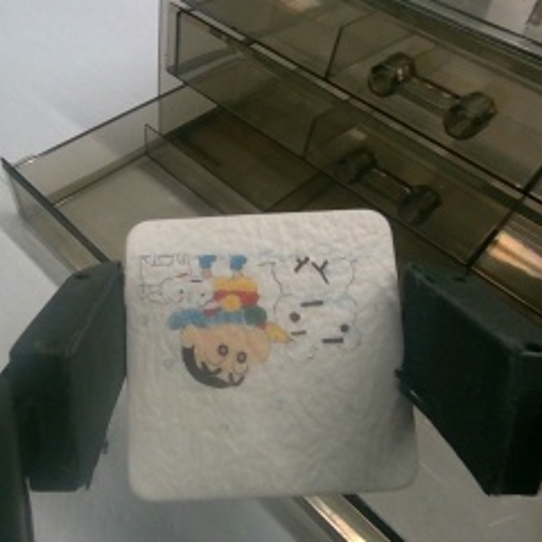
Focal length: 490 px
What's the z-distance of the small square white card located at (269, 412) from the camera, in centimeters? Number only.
8.5
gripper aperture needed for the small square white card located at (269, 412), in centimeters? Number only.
4.9
